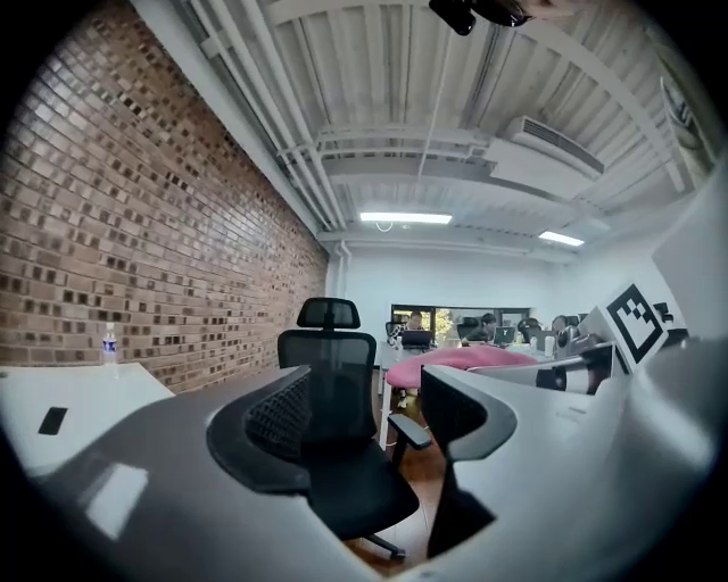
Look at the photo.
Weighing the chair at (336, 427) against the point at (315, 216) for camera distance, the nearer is the chair at (336, 427).
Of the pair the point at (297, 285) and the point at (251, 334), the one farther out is the point at (297, 285).
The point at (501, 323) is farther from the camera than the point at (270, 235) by 1.62 meters.
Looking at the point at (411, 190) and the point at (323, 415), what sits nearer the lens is the point at (323, 415).
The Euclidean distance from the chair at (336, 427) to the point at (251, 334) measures 1.21 meters.
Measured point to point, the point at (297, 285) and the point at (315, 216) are 1.21 meters apart.
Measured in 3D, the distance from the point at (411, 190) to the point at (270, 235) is 1.97 meters.
